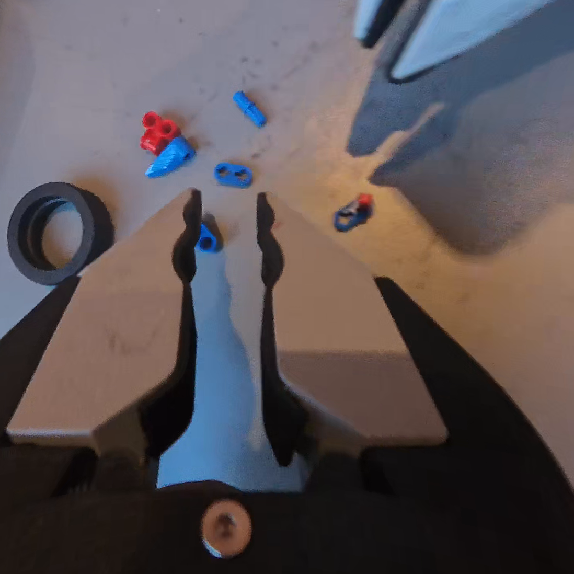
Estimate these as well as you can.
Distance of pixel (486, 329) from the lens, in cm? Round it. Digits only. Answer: 15
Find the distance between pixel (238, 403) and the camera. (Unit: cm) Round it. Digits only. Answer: 16
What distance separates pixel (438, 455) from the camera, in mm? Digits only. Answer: 69
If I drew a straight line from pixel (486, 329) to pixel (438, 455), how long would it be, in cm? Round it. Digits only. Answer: 9
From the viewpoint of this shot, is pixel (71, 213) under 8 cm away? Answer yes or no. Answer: No
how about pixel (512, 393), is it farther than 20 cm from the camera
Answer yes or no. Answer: No
